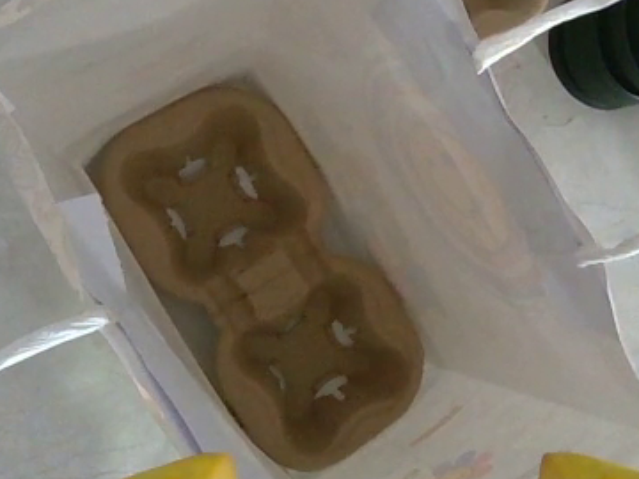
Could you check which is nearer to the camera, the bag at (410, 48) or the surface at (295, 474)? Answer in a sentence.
The bag at (410, 48) is in front.
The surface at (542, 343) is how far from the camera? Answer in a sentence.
Its depth is about 27.6 centimetres.
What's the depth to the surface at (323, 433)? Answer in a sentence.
The surface at (323, 433) sits about 40.5 centimetres away.
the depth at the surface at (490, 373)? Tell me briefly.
Roughly 35.2 centimetres from the viewpoint.
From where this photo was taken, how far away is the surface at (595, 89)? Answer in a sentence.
It's about 46.3 centimetres away.
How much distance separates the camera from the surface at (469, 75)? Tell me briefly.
Roughly 20.1 centimetres.
